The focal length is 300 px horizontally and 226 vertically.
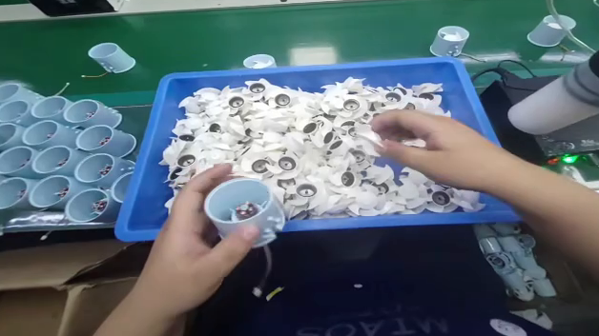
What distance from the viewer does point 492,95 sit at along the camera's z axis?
16.53 inches

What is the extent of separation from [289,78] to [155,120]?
0.695ft

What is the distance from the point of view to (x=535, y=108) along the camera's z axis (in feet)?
0.962

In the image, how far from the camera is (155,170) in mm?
410

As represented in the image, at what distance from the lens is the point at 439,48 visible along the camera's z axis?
0.482 meters

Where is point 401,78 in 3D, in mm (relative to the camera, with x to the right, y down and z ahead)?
(163, -190, 440)

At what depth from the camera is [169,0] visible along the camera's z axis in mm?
636

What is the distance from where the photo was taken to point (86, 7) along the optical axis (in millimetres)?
621

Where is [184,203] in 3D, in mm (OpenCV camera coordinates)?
(-88, 32, 253)

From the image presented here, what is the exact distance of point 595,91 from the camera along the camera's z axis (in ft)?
0.710

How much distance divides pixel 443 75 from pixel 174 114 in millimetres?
421

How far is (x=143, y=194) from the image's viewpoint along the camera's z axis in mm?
396

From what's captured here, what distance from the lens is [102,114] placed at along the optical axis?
48.9 cm

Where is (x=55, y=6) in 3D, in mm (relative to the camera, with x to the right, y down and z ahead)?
(-540, -475, 617)
